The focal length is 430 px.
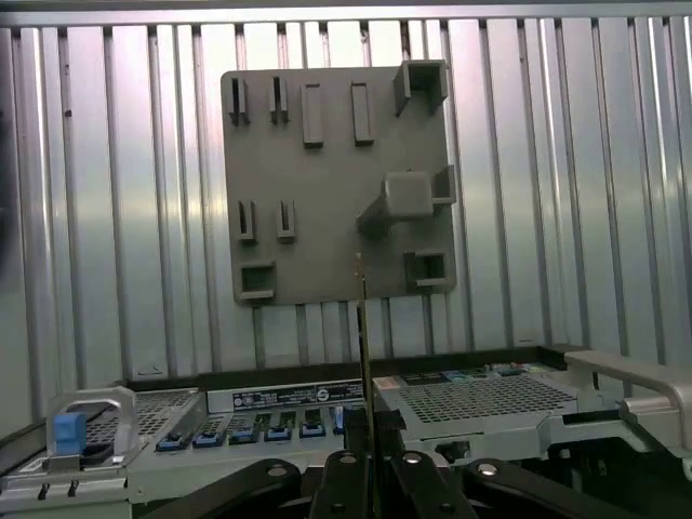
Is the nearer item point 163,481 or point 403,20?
point 163,481

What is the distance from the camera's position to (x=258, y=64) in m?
0.40

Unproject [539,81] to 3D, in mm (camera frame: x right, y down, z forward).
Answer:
(193, -183, 424)

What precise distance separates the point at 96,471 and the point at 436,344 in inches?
11.28

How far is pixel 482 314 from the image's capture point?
1.347 ft

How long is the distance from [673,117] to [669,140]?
0.02 metres

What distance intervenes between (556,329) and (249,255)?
0.30 metres

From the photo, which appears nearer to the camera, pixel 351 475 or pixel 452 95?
pixel 351 475

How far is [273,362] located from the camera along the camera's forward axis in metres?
0.39

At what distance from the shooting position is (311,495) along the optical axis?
4.22 inches

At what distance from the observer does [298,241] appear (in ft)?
1.29

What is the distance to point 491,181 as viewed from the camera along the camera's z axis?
41.7cm

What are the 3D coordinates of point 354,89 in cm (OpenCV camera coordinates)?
(0.8, -16.2, 39.4)

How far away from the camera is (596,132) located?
0.43 m

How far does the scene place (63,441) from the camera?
0.732ft

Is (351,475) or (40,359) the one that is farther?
(40,359)

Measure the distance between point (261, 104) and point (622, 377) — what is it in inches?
14.40

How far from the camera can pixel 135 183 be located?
0.39 meters

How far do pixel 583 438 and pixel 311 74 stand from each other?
36.2 centimetres

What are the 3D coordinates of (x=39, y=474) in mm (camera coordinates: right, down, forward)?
(-159, 109, 220)

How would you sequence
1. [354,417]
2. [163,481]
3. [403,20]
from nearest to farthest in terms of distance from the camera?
[354,417]
[163,481]
[403,20]

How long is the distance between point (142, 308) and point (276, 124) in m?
0.21

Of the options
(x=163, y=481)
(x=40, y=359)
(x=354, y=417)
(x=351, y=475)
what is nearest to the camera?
(x=351, y=475)
